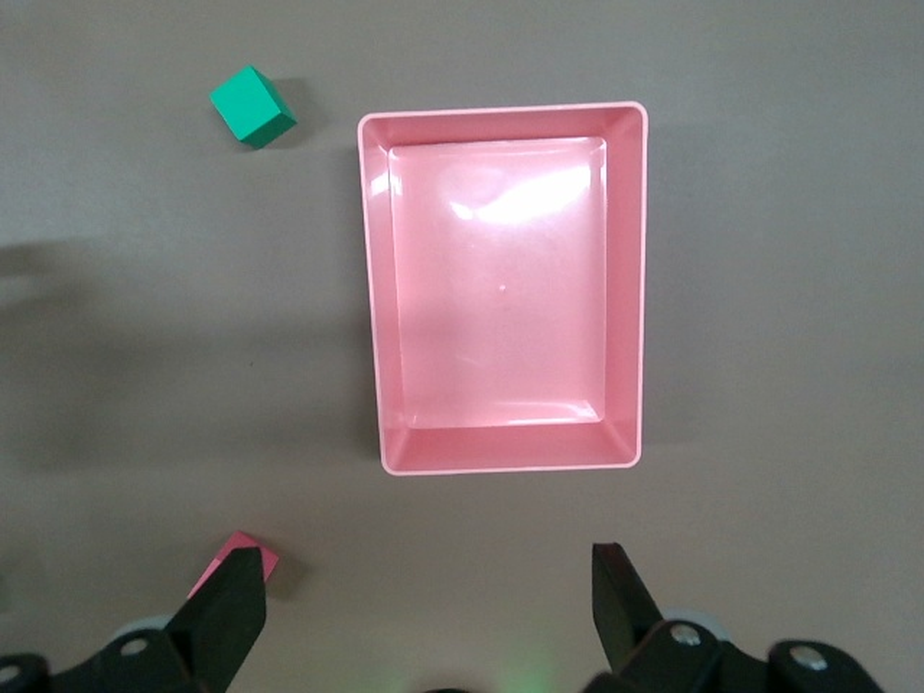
### Planning a pinch grasp on the green cube near (249, 101): how wide is it? Roughly is fine. Reply in plain English.
A gripper closing on the green cube near (249, 101) needs an opening of about 5 cm.

### what is distance of the glossy pink bin near (506, 212) to the camera
Roughly is fine. Reply in plain English.
The distance between the lens and the glossy pink bin near (506, 212) is 57 cm.

### At what distance from the camera does the green cube near (249, 101) appear? Roughly is fine. Reply in plain English.
The green cube near (249, 101) appears at a camera distance of 51 cm.

